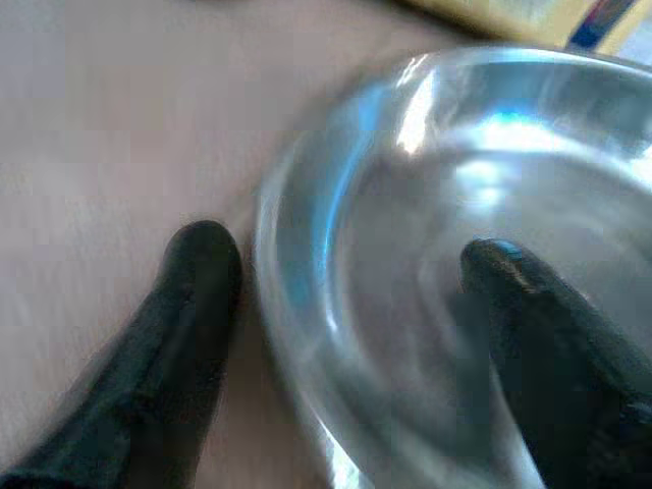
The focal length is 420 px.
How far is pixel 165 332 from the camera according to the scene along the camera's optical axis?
64 millimetres

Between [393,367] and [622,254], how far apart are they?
98 mm

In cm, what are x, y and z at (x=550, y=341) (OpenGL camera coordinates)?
(3.6, -1.6, -6.7)

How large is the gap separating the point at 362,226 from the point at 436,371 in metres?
0.047

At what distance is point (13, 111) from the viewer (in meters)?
0.137

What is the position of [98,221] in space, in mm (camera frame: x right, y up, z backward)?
(-68, 7, -120)

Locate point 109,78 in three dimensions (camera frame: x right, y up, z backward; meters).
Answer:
(-0.088, 0.066, -0.162)

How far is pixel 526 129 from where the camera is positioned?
15.6 cm

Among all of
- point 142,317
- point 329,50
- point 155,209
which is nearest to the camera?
point 142,317

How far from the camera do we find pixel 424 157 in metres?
0.144

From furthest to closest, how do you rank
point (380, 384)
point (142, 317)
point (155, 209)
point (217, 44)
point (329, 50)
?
point (329, 50)
point (217, 44)
point (155, 209)
point (380, 384)
point (142, 317)

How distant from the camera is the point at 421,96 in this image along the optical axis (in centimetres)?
14.3

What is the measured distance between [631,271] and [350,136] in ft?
0.345

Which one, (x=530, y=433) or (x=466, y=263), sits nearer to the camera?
(x=530, y=433)

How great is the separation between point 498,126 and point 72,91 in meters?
0.159

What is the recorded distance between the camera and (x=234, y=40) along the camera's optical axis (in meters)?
0.209

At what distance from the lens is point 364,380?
0.094m

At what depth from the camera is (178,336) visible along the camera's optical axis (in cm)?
6.5

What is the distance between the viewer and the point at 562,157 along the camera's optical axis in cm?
15.7

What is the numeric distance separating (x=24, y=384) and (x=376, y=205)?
0.334 ft

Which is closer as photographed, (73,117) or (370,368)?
(370,368)

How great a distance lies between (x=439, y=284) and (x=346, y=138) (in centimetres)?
5.4

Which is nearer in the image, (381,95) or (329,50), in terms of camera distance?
(381,95)
